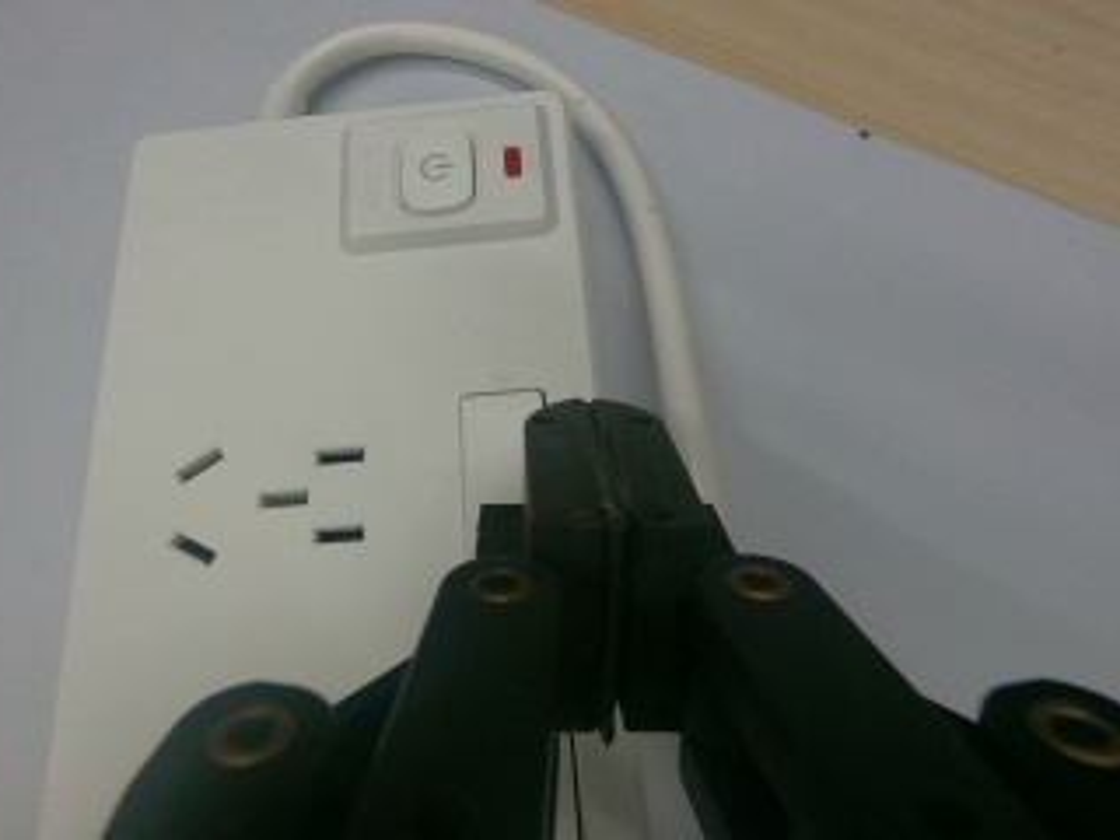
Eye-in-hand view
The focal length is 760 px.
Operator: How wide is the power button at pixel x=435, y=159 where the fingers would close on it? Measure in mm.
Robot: Around 13 mm across.
